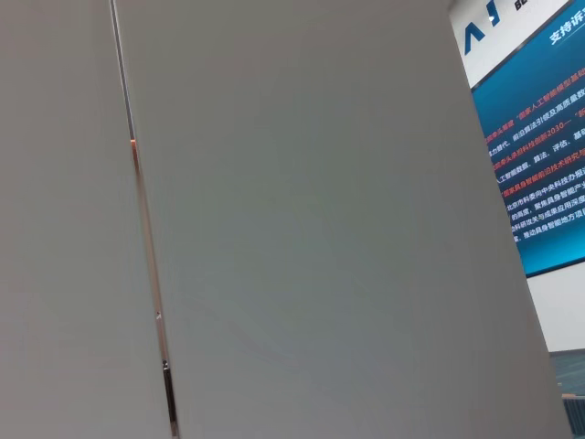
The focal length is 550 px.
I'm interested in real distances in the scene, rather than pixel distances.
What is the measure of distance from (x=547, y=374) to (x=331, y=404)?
26.6 cm

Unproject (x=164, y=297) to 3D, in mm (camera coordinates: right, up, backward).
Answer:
(-104, -59, -428)

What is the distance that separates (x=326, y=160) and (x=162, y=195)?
16.0 centimetres

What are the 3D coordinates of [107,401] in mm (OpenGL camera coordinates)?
(-136, -129, -398)

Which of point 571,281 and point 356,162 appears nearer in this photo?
point 356,162

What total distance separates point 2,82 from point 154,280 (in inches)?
7.23

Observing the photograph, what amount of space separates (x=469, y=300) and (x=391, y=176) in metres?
0.147

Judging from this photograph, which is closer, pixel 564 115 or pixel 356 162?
pixel 356 162

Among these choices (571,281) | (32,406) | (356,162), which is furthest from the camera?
(571,281)

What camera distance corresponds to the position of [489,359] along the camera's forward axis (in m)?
0.556

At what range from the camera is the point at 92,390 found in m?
0.396

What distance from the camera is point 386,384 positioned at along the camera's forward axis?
0.495m

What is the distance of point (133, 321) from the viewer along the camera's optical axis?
1.368 feet

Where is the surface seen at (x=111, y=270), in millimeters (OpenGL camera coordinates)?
(-140, -37, -418)

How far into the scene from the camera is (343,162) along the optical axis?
0.529 m

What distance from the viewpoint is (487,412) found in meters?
0.540

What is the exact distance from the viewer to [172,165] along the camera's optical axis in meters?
0.455

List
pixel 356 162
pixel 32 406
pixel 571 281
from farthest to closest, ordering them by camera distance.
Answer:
pixel 571 281 > pixel 356 162 > pixel 32 406

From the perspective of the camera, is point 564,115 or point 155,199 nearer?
point 155,199

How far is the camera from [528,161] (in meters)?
6.449

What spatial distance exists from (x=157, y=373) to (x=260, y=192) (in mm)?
170

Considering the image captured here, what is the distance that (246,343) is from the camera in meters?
0.447

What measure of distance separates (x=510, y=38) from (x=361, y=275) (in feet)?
21.561
